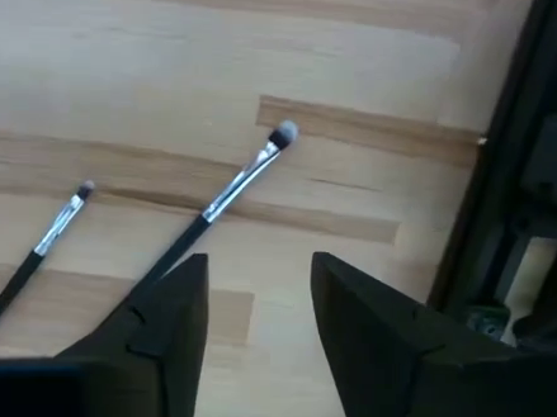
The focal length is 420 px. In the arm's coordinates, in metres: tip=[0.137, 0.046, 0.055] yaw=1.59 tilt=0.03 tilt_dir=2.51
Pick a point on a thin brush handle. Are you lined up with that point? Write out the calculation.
Thin brush handle: pixel (33, 259)
Spot straight below the gripper: (252, 194)
Error right in the image ≈ -0.094 m
Error up in the image ≈ -0.028 m
Image right, in the arm's axes = (cos(yaw), sin(yaw)) = (cos(1.59), sin(1.59)) = (-0.019, 1.000)
Image up, in the arm's axes = (-sin(yaw), cos(yaw)) = (-1.000, -0.019)
Move = error right × image right + error up × image up = -0.094 × (-0.019, 1.000) + (-0.028) × (-1.000, -0.019) = (0.030, -0.093) m
Target = tip + move = (0.137, 0.046) + (0.030, -0.093) = (0.167, -0.047) m
Length of the move = √(0.030² + (-0.093)²) = 0.098 m
Lined up (within 0.02 m)? 0.098 ≥ 0.02, so no
